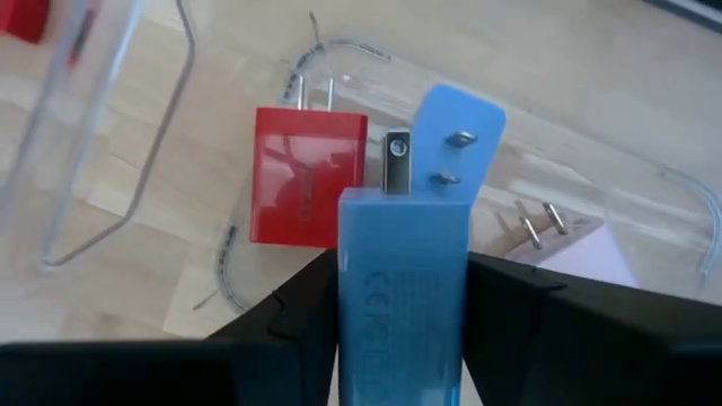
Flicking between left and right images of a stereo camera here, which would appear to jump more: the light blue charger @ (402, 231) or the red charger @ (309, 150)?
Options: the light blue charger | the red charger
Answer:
the light blue charger
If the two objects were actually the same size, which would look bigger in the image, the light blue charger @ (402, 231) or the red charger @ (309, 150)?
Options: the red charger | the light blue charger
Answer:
the light blue charger
